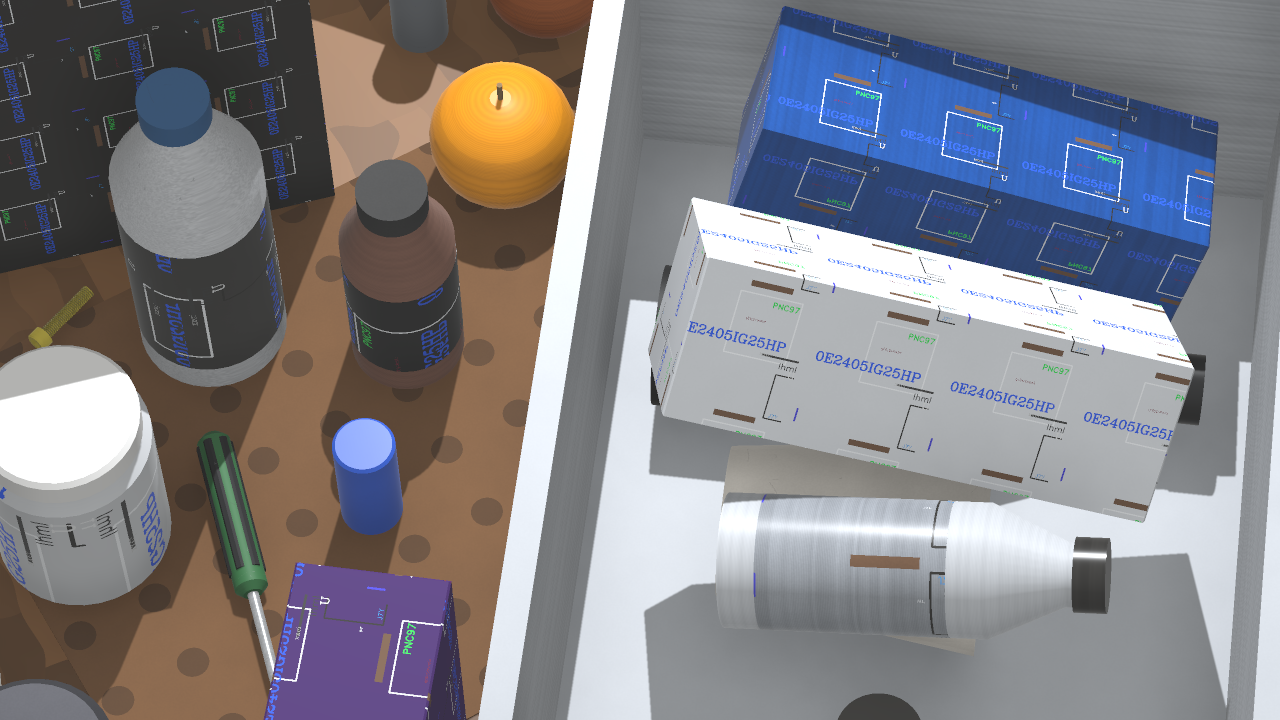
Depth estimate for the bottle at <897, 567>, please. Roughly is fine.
1.8 m.
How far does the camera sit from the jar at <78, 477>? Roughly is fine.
1.9 m.
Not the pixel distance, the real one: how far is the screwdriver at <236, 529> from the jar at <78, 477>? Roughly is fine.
0.1 m.
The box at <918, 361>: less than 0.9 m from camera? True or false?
False.
